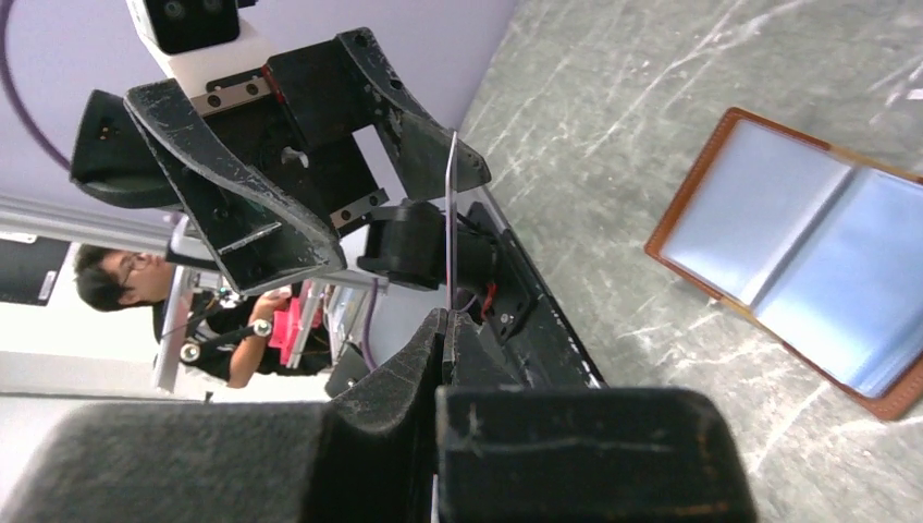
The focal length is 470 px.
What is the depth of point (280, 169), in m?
0.25
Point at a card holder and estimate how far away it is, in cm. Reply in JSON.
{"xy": [789, 229], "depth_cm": 26.4}
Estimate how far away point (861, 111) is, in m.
0.26
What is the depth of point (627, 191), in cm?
39.6
